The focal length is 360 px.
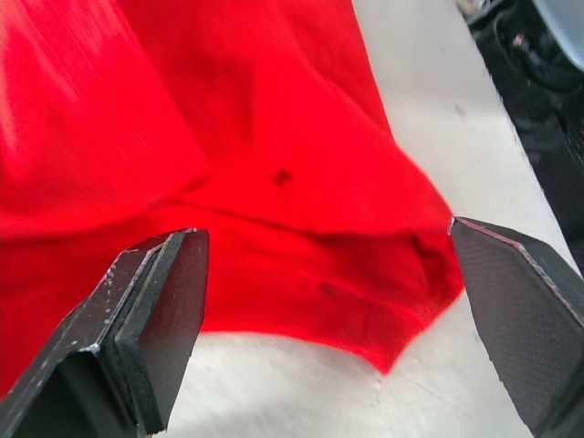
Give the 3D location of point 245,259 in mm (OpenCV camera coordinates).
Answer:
(-15, 13, 113)

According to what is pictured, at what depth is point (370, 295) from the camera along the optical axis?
125 millimetres

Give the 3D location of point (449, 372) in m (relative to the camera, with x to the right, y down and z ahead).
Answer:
(0.059, 0.058, 0.135)

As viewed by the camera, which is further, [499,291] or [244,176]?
[244,176]

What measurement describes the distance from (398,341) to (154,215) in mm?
89

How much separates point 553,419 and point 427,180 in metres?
0.083

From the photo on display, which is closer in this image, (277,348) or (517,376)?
(517,376)

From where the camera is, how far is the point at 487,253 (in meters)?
0.079

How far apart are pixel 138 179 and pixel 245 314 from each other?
5.0 cm

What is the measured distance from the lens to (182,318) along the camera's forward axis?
2.98 inches

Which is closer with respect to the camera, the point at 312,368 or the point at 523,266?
the point at 523,266

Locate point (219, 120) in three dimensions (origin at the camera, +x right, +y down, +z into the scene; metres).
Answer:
(-0.025, -0.033, 0.123)

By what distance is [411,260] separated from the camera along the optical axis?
13.0cm

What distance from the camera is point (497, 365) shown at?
81 mm

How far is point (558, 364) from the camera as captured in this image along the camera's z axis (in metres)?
0.061

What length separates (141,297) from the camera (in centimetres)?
6.3

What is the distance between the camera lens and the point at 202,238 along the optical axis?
0.098 meters

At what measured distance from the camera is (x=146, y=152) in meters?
0.101

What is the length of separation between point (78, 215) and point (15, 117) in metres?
0.030

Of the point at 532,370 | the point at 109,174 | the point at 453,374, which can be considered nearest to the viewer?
the point at 532,370

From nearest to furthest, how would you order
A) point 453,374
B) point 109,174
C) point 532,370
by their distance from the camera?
point 532,370
point 109,174
point 453,374

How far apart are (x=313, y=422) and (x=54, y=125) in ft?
0.376

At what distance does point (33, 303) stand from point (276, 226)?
0.230ft
